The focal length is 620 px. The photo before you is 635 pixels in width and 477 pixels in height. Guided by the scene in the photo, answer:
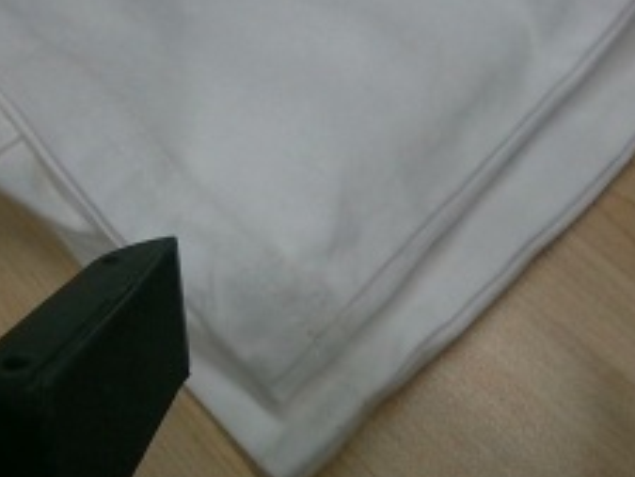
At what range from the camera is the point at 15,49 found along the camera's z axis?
153 mm

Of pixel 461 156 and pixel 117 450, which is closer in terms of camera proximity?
pixel 117 450

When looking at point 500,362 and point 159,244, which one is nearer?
point 159,244

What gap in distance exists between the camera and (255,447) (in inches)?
4.68

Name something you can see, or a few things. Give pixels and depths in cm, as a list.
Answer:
- cloth (351,142): 13.6 cm

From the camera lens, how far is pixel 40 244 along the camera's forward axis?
0.15 m

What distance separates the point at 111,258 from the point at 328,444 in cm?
5.6

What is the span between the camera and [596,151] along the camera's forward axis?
0.14 meters

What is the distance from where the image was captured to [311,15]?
6.04 inches

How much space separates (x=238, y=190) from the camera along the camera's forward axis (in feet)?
0.43

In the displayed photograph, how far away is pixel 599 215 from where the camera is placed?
13.4 centimetres

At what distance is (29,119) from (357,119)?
70mm

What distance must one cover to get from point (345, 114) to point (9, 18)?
9.0cm

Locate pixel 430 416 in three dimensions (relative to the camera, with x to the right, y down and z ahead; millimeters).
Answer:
(23, 35, 120)

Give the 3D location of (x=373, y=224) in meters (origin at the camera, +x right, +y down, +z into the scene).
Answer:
(0.012, -0.003, 0.128)

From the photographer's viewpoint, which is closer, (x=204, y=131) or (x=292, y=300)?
(x=292, y=300)

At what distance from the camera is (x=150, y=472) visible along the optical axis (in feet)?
0.41

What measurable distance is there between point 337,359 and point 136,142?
6.3 centimetres
